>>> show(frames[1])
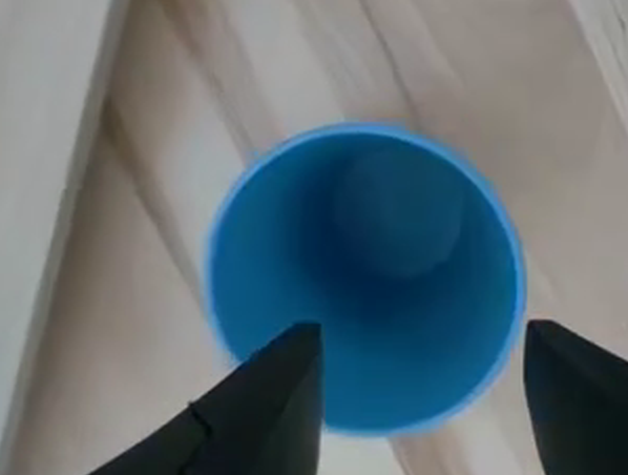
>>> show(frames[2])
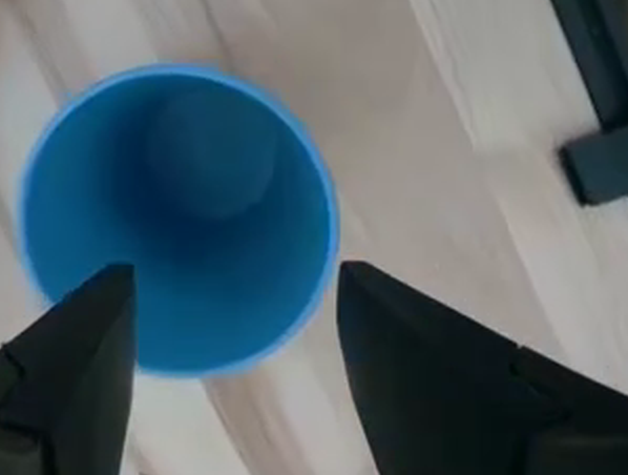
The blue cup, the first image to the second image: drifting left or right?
left
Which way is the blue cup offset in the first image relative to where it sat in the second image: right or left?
right
